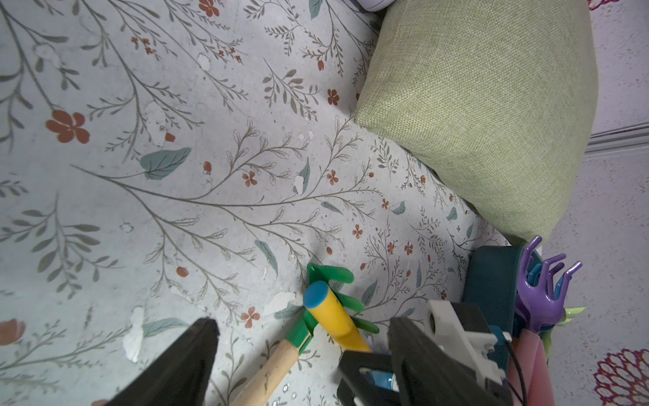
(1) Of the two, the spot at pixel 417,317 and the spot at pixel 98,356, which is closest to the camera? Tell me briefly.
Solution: The spot at pixel 98,356 is closer to the camera.
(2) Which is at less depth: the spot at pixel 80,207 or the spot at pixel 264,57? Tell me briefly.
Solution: Should be the spot at pixel 80,207.
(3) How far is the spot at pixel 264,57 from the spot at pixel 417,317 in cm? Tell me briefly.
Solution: Roughly 32.6 cm.
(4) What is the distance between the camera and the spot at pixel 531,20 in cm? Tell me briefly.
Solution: Roughly 18.7 cm.
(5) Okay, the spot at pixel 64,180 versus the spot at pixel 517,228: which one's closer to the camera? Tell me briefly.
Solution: The nearer one is the spot at pixel 64,180.
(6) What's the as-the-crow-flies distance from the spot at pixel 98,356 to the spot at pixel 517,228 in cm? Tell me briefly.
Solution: Straight line: 47.1 cm.
